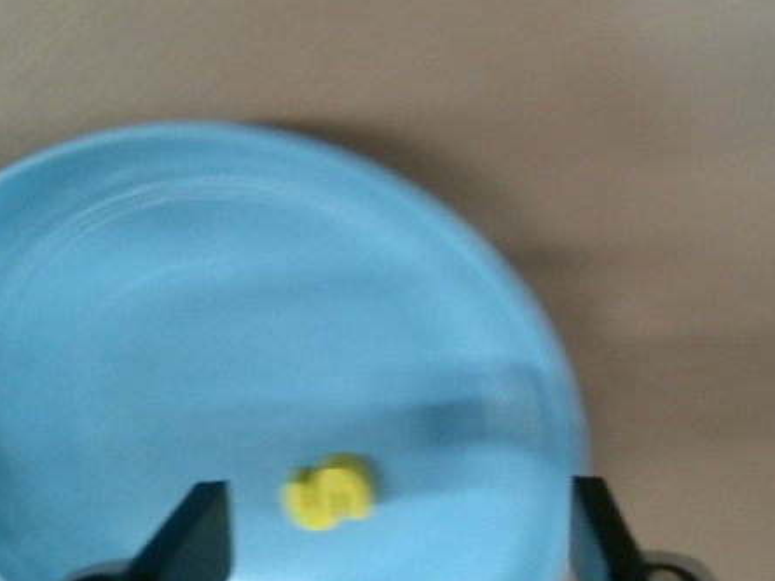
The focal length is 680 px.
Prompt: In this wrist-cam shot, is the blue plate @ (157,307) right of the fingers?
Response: no

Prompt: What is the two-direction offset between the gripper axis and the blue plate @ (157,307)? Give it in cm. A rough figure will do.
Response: 7 cm to the left, 4 cm up.

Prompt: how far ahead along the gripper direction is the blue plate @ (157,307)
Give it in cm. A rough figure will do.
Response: 3 cm.

